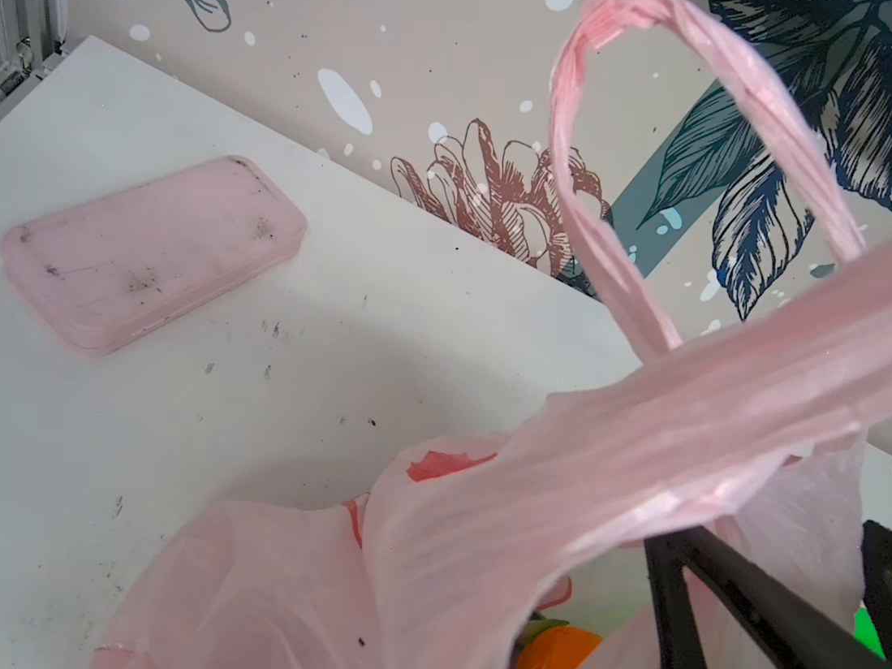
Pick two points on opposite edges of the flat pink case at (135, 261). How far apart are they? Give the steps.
True span ~ 20.4 cm
Opposite edges: (27, 302), (293, 204)
Span in the image = sqrt((293 - 27)**2 + (302 - 204)**2) = 283 px
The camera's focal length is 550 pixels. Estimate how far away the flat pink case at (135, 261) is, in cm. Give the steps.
Depth = focal length * true span / span in the image = 550 * 20.4 / 283 = 39.6 cm
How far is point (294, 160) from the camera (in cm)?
52.0
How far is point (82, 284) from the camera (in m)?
0.339
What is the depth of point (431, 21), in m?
0.463
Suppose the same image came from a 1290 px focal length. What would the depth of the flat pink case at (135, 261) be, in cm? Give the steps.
Depth = focal length * true span / span in the image = 1290 * 20.4 / 283 = 93.0 cm
